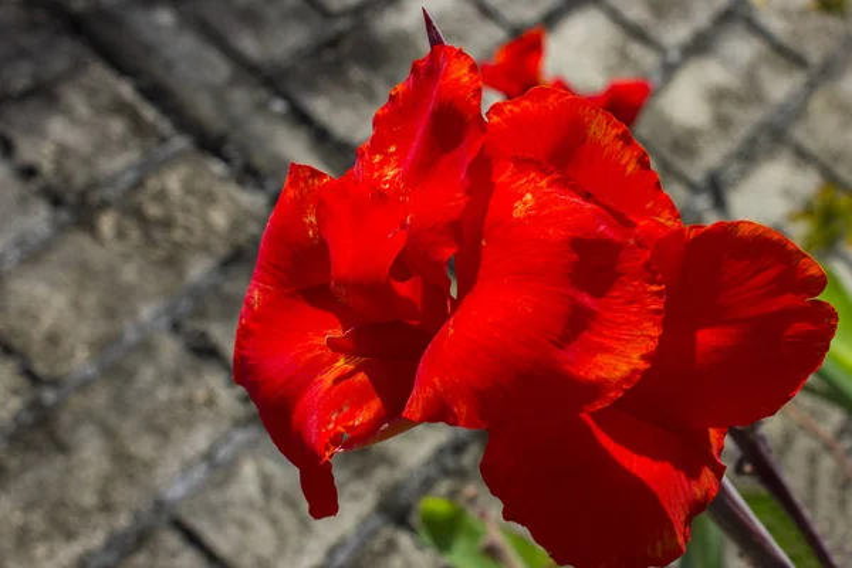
Input: In three-dimensional space, how far apart are pixel (533, 122) and the red flower at (528, 75) in cm?
Output: 9.7 cm
Input: If I'm looking through this camera, how far away is pixel (619, 254) in cm?
Output: 33.8 cm
Input: How far back from the lens is the red flower at (528, 75) in cm?
Output: 44.5 cm
Input: What's the distance to pixel (616, 347) from the camera position in cm?
Output: 33.6 cm
